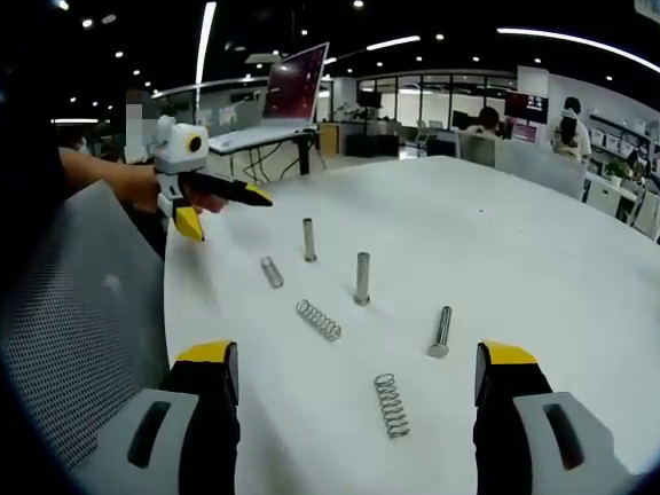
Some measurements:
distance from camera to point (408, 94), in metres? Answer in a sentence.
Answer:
Measured from the camera, point (408, 94) is 4.655 metres away.
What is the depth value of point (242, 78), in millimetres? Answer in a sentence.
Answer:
From the lens, point (242, 78) is about 4306 millimetres away.
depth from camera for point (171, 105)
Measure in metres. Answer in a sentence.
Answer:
Looking through the camera, point (171, 105) is about 4.076 metres away.
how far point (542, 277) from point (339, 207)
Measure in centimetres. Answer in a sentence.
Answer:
A string stretched from point (542, 277) to point (339, 207) would measure 39.3 centimetres.
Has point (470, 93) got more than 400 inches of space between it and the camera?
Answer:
No
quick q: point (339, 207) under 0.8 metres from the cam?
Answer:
Yes
